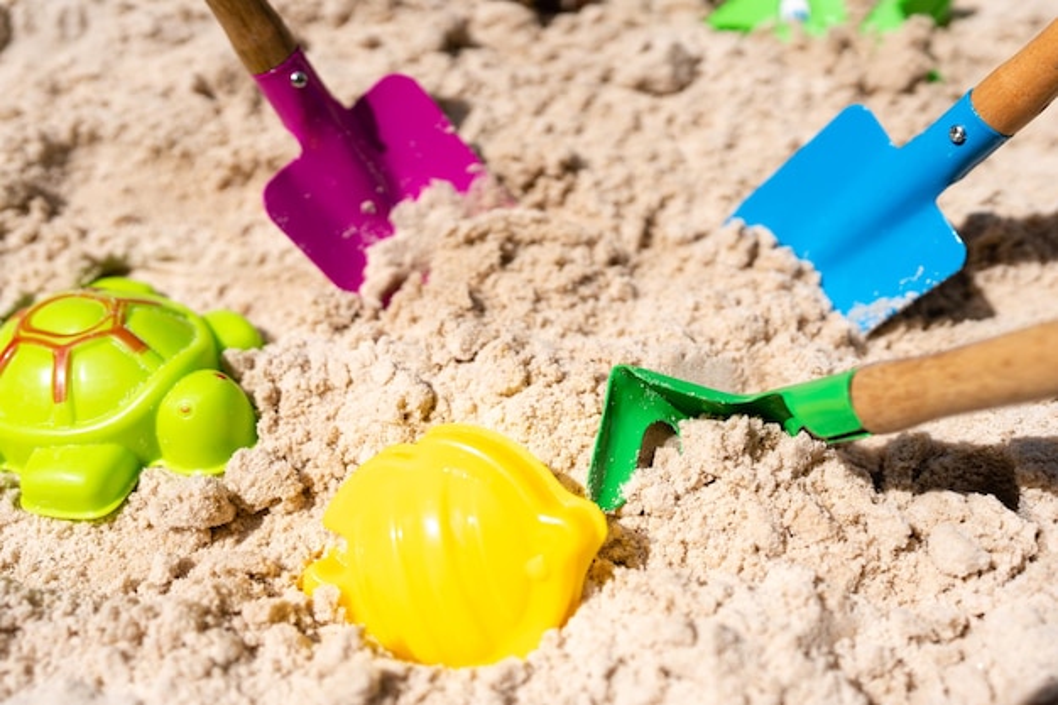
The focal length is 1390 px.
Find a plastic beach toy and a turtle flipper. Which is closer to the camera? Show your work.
Plastic beach toy: at (458, 550), depth ≈ 46.1 cm
Turtle flipper: at (78, 480), depth ≈ 51.2 cm
Comparison: 46.1 < 51.2
Answer: plastic beach toy
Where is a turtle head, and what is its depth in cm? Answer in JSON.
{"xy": [205, 423], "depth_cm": 52.2}
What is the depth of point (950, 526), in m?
0.49
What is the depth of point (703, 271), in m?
0.61
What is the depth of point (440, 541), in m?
0.46
